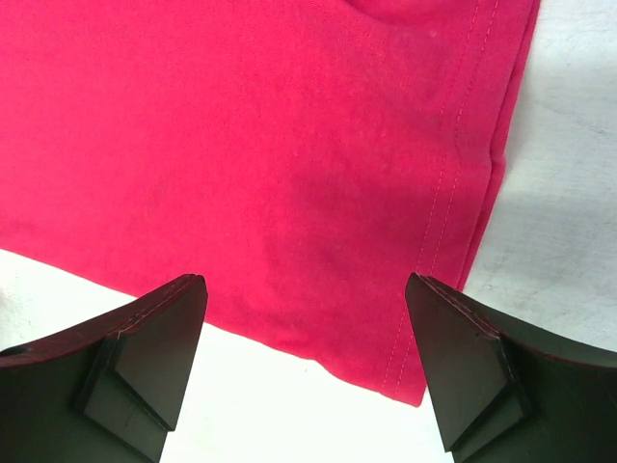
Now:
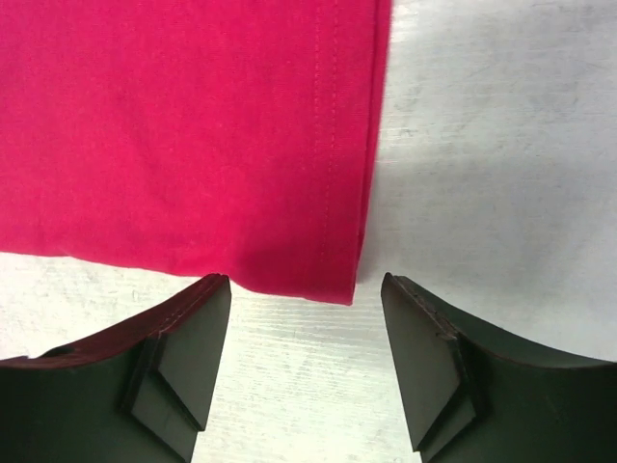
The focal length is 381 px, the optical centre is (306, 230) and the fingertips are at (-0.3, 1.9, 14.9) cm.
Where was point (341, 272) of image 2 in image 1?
[413, 373]
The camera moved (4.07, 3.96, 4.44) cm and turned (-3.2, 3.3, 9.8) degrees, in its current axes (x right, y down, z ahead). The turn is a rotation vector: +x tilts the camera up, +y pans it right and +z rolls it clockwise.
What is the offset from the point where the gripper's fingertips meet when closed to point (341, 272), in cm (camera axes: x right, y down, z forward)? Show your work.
In image 1: (413, 373)
Lens distortion: small
Without the rotation = (413, 373) rotated by (3.2, -3.3, -9.8) degrees = (408, 330)
Shift in x = 408 - 341 = 67 px
Pixels from centre = 408 - 306 = 102 px
Depth = (focal length * move right - pixels from centre * move ahead) / shift = (381 * 4.07 - 102 * 4.44) / 67 = (1550.67 - 452.88) / 67 = 1097.79 / 67 = 16.4 cm
Right of the camera = (x - centre x) * depth / focal length = (341 - 306) * 16.4 / 381 = 1.5 cm
Down from the camera = (y - centre y) * depth / focal length = (272 - 230) * 16.4 / 381 = 1.8 cm
Offset = (right, down, depth) - fingertips = (1.5, 1.8, 16.4) - (-0.3, 1.9, 14.9) = (1.8, -0.1, 1.5) cm
If I closed now, would that point be between the fingertips? maybe
